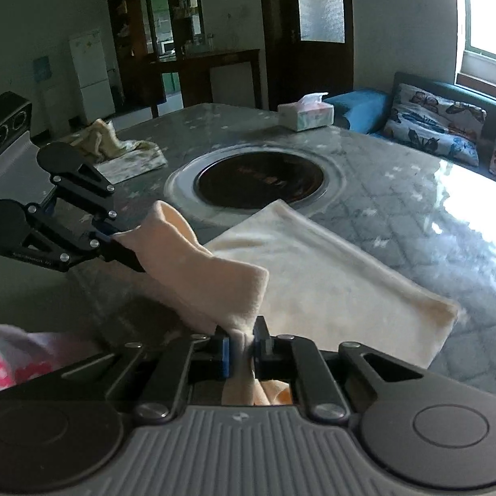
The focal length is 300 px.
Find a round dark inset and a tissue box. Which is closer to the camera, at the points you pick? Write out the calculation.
Round dark inset: pixel (245, 181), depth ≈ 52.1 cm
Tissue box: pixel (306, 114), depth ≈ 66.5 cm
Depths: 52.1 < 66.5
Closer to the camera: round dark inset
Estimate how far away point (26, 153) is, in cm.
20.5
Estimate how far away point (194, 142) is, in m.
0.697
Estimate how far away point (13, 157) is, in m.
0.193
